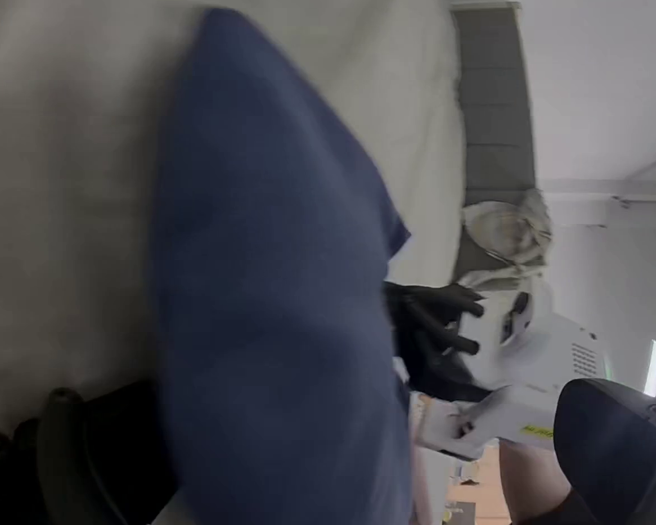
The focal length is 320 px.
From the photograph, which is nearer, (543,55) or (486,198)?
(486,198)

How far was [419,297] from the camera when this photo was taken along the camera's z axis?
0.224 meters

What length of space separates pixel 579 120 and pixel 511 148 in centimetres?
173.0

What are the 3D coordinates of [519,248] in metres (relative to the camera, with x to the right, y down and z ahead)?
(0.581, -0.030, 0.858)

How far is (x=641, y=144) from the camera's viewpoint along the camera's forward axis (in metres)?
1.838

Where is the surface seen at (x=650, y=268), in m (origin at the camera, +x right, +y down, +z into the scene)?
(3.309, 0.185, 2.170)

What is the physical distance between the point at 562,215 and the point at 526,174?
251.6 cm

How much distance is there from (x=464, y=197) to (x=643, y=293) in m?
3.098

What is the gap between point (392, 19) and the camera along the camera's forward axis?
232 millimetres

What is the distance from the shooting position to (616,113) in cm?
150.8

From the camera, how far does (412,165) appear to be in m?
0.377

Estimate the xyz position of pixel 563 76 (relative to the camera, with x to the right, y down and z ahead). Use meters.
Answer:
(1.382, -1.088, 1.322)

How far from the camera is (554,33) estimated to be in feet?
3.266

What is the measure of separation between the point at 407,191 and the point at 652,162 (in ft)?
12.137

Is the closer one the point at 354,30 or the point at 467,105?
the point at 354,30

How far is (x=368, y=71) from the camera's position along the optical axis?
0.198 m

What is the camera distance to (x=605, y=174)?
241.7cm

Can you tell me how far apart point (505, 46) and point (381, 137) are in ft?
3.605

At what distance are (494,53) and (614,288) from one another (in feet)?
9.625

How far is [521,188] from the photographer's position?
0.879 meters

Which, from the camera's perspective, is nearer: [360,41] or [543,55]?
[360,41]

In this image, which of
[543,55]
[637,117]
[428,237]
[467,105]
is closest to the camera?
[428,237]

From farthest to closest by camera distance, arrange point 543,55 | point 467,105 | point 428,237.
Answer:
point 543,55, point 467,105, point 428,237
